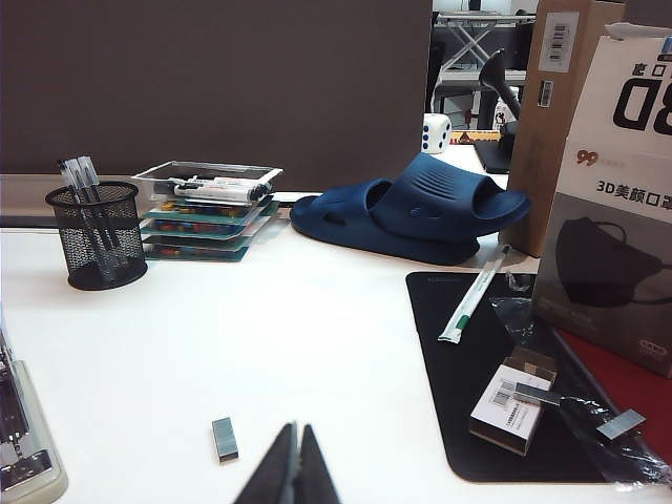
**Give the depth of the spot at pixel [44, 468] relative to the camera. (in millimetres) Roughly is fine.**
approx. 291 millimetres

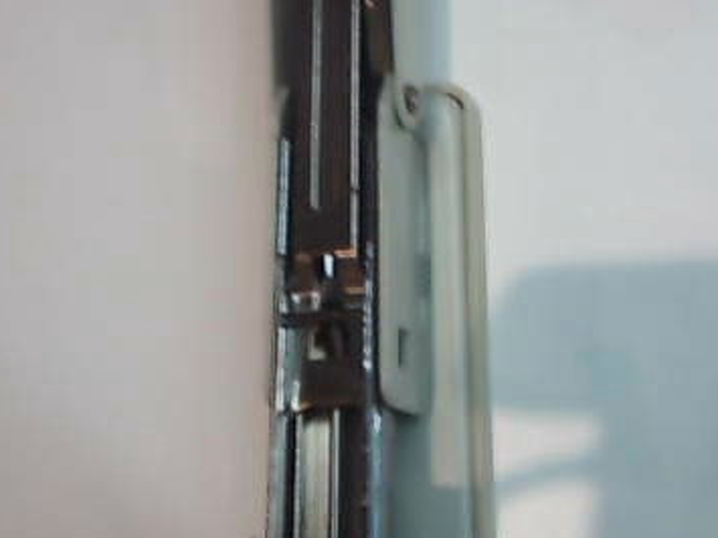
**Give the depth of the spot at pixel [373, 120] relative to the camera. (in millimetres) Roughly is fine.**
approx. 138 millimetres

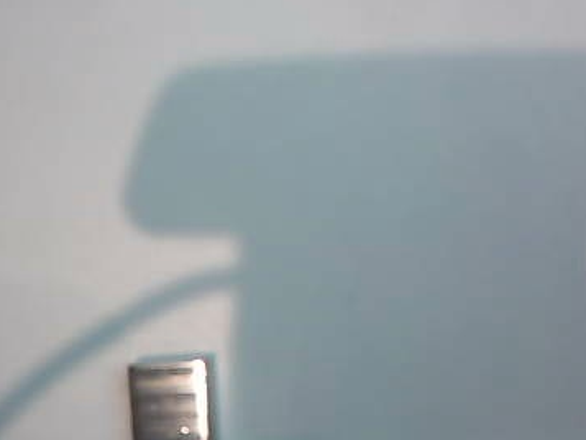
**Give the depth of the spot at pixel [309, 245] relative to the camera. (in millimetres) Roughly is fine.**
approx. 121 millimetres

